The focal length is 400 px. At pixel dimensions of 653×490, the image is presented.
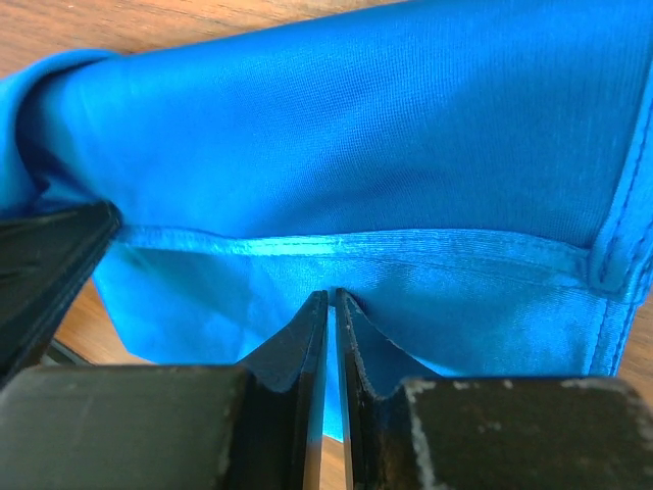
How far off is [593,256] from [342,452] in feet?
0.56

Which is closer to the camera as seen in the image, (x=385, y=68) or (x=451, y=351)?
(x=385, y=68)

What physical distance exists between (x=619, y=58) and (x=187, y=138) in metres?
0.12

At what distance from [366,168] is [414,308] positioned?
4.9cm

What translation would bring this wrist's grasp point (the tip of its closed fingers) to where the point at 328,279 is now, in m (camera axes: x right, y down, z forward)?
(-0.001, -0.008, -0.006)

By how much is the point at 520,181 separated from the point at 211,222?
0.11 m

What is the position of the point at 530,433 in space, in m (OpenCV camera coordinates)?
(0.015, 0.014, 0.031)

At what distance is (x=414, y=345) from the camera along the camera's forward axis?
5.42 inches

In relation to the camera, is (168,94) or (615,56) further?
(168,94)

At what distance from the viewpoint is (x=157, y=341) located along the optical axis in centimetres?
22.5

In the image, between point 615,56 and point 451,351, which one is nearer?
point 615,56

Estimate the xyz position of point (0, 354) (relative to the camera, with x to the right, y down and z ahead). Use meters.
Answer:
(-0.112, 0.035, 0.133)

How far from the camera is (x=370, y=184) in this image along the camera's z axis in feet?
0.37

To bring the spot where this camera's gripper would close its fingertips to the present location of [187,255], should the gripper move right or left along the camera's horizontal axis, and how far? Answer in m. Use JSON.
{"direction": "left", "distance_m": 0.064}

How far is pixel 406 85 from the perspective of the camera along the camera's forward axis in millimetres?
90

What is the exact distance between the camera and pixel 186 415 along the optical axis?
32mm

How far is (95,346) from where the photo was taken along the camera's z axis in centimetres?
32.2

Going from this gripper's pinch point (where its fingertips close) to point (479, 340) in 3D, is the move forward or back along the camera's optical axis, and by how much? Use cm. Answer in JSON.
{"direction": "back", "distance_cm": 2.5}

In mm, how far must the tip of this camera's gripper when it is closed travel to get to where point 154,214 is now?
81

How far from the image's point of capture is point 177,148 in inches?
5.31

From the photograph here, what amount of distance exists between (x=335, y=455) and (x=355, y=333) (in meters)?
0.15

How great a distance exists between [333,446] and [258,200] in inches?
5.96

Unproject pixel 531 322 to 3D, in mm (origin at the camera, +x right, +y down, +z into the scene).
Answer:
(56, 20, 113)

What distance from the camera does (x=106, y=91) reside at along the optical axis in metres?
0.13

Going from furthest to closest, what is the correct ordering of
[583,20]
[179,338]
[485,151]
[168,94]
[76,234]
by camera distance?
[179,338] > [76,234] > [168,94] > [485,151] > [583,20]

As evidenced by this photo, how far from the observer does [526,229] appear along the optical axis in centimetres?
10.1

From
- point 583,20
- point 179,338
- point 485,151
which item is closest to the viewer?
point 583,20
